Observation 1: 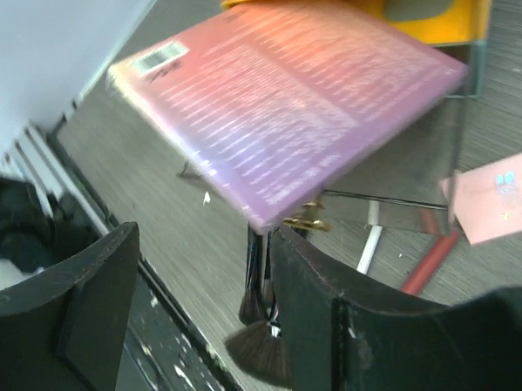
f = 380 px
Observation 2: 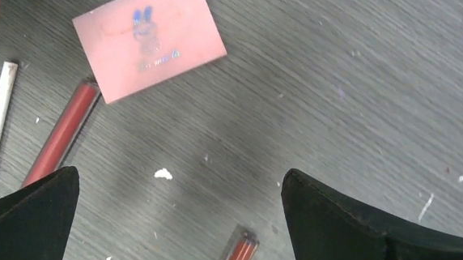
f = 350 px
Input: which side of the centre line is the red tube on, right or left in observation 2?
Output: left
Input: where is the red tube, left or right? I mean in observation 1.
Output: right
